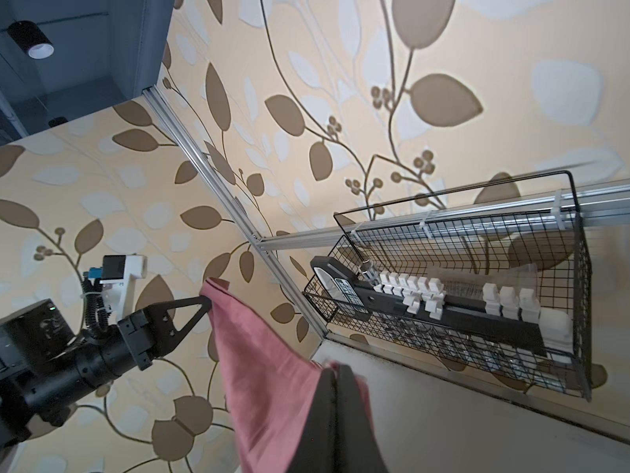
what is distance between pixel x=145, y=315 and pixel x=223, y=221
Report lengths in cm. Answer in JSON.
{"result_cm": 56.7}

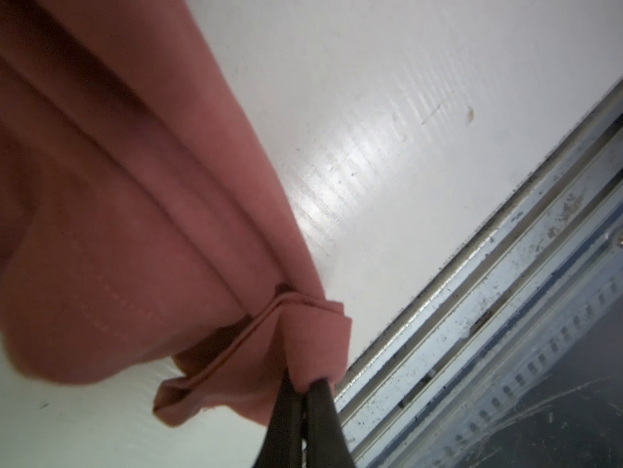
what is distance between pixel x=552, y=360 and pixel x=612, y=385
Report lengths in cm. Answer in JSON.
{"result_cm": 9.6}

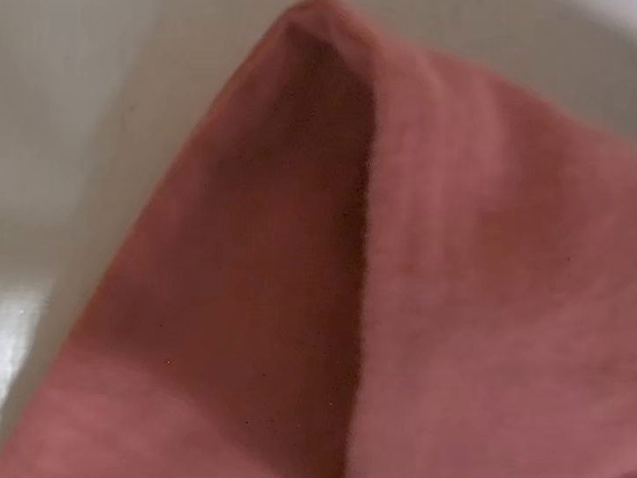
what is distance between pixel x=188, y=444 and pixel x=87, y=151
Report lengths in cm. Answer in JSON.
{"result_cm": 5.4}

